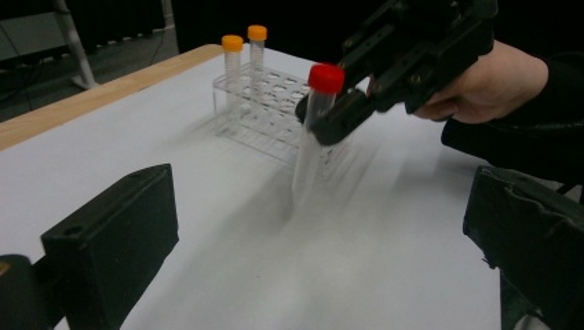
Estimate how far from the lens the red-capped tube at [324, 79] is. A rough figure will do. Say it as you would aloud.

Seven inches

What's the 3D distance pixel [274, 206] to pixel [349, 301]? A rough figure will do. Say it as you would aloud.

Four inches

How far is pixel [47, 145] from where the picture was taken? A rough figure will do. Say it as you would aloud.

Thirteen inches

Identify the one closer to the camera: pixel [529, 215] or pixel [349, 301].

Pixel [529, 215]

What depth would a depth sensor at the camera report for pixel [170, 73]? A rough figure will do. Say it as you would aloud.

Twenty-one inches

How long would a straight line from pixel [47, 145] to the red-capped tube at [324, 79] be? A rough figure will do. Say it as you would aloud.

Thirteen inches

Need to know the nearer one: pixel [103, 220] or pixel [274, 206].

Pixel [103, 220]

